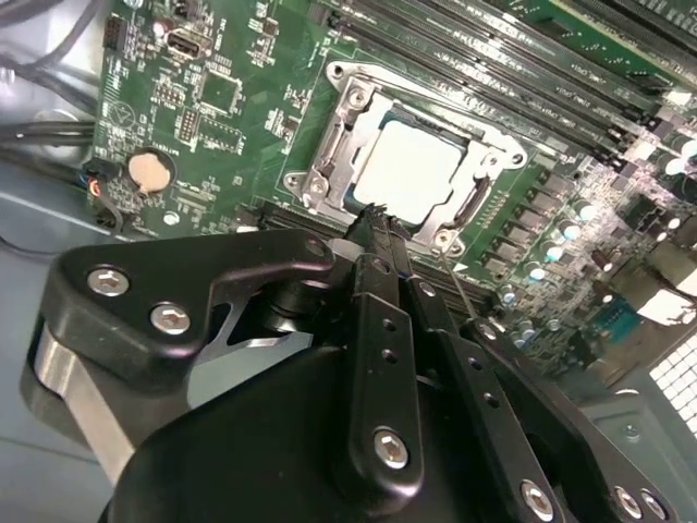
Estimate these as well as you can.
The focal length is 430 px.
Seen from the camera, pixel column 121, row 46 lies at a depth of 0.183 m.
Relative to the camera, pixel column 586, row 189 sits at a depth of 0.213 m.
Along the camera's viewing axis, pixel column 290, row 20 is 0.177 m out.
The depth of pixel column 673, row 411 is 0.210 m.
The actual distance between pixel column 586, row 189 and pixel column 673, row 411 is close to 0.117 m.
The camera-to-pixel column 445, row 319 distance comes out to 0.111 m.
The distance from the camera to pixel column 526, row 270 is 0.238 m.
